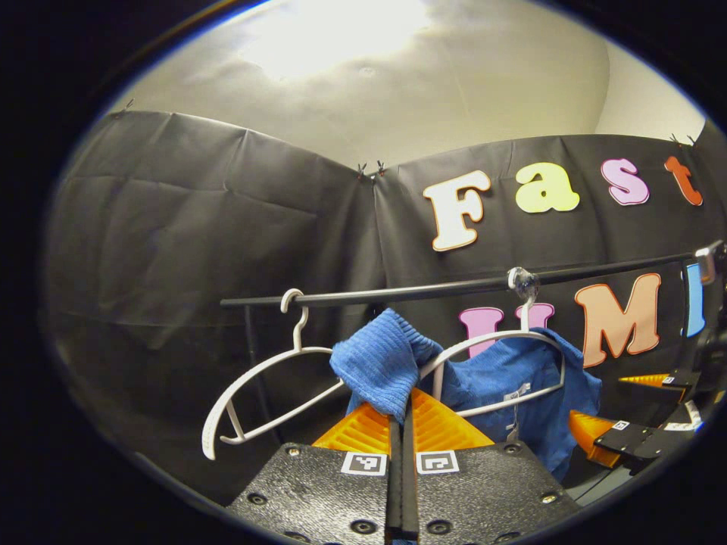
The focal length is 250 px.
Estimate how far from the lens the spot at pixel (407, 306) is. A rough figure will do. Around 85 cm.
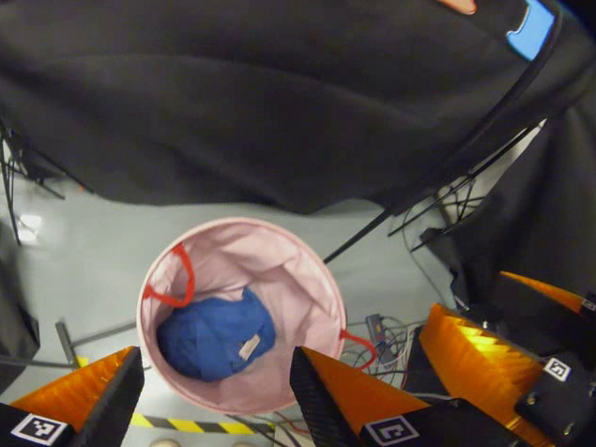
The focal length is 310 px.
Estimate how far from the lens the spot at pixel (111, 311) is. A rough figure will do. Around 75 cm.
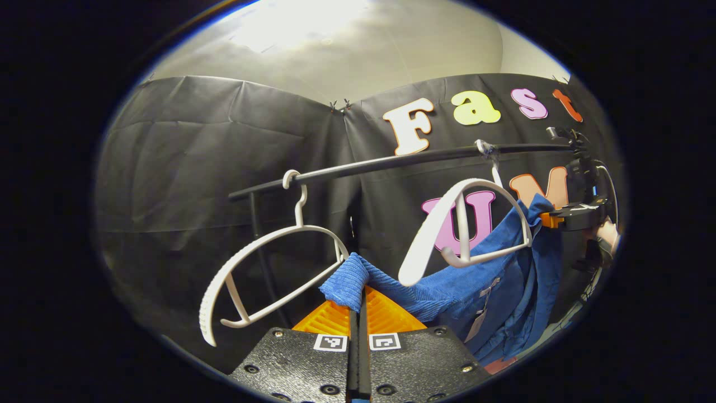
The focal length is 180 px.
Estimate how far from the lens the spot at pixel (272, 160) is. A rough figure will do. Around 56 cm.
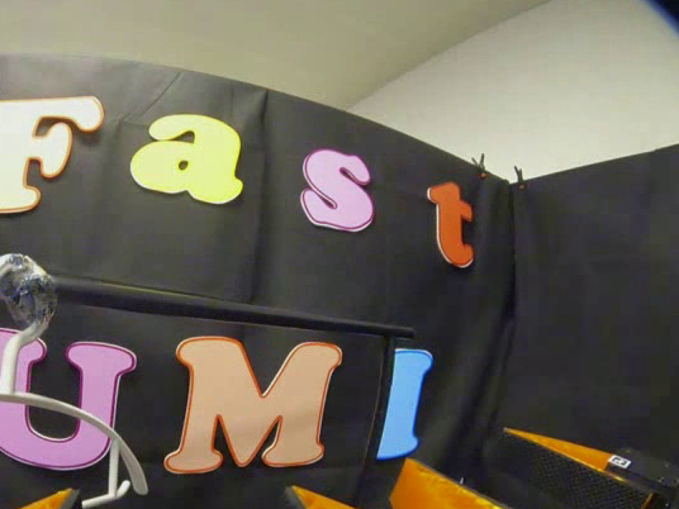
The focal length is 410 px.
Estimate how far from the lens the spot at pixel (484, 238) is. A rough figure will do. Around 103 cm.
